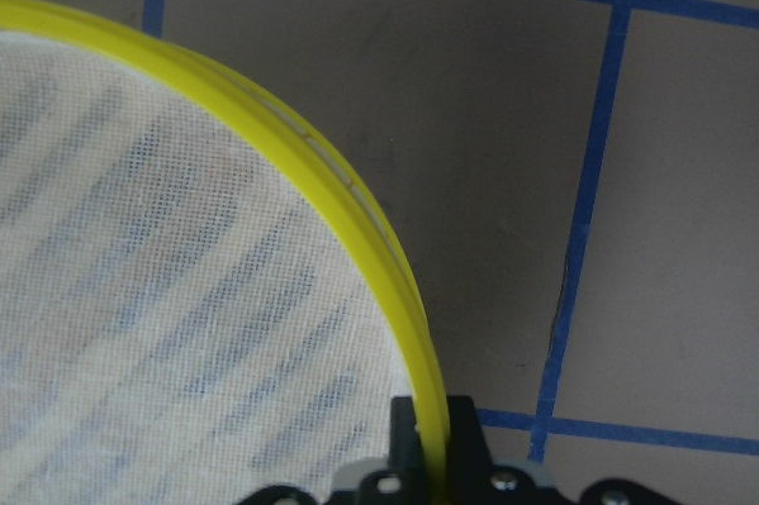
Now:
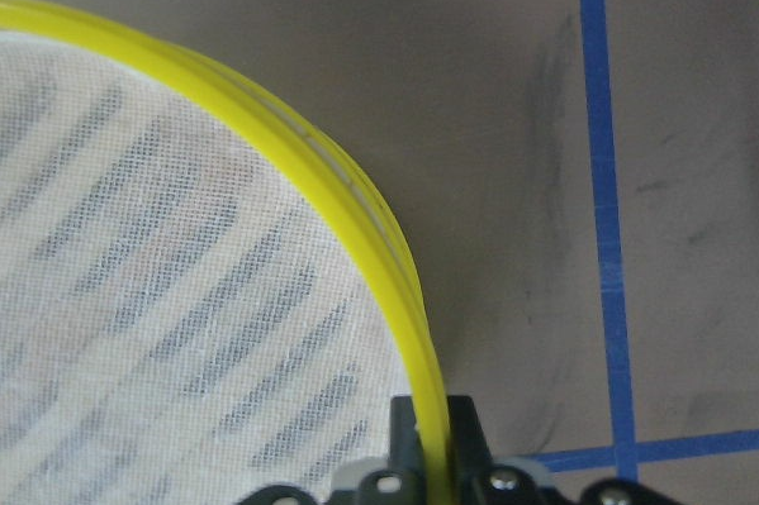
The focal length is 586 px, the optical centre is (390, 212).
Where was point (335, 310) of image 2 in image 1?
moved
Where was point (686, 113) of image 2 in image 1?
hidden
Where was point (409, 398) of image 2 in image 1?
moved
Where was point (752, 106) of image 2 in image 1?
hidden
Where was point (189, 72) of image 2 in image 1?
moved
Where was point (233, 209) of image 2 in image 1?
moved
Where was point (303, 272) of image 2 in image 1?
moved
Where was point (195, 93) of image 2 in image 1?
moved
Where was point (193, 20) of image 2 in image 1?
out of view
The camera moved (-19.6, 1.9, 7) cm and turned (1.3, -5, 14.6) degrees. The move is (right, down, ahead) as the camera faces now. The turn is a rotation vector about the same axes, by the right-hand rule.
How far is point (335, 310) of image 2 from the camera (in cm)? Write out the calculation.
Same point in image 1: it moved, so can't triangulate
Depth ≈ 16.4 cm
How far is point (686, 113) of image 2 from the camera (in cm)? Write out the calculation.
Same point in image 1: hidden, so can't triangulate
Depth ≈ 24.0 cm
